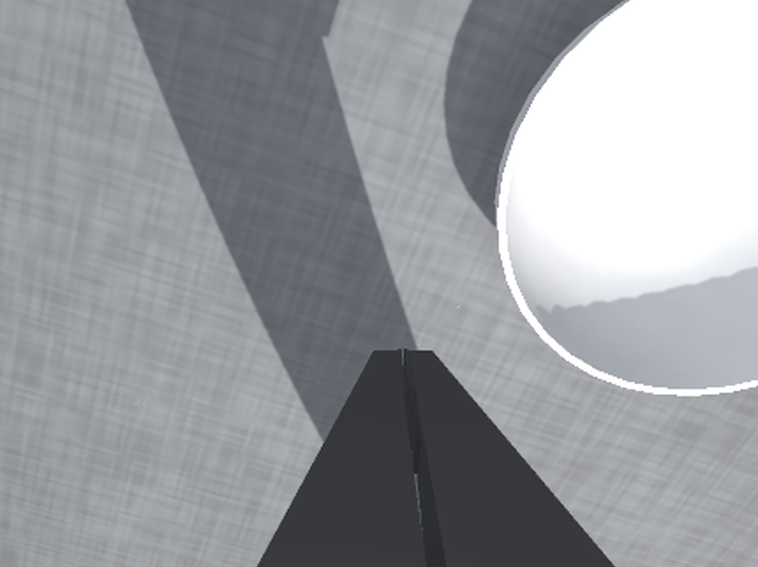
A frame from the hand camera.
range to the bowl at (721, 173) from gripper tips: 23.1 centimeters
remaining stroke from the gripper tips to the spot at (275, 301): 15.9 centimeters
the spot at (275, 301) offset from gripper (L/R): left: 5.9 centimeters
